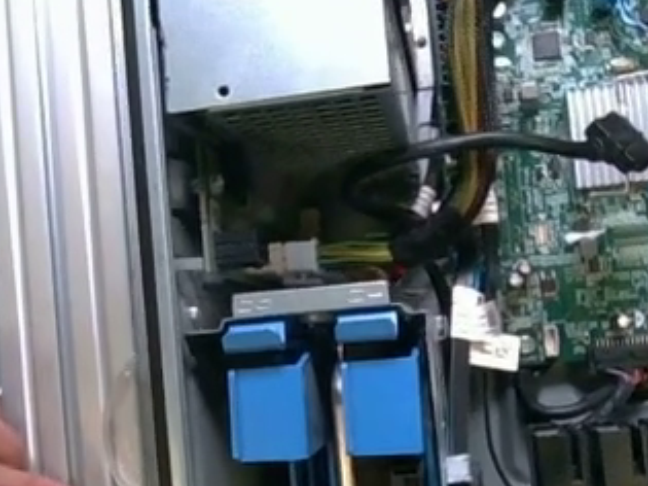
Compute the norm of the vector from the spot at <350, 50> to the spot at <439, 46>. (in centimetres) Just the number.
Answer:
16.7
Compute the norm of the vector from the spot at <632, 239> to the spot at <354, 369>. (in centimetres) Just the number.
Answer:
17.8
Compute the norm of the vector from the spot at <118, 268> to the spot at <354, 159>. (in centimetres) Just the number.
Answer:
16.5
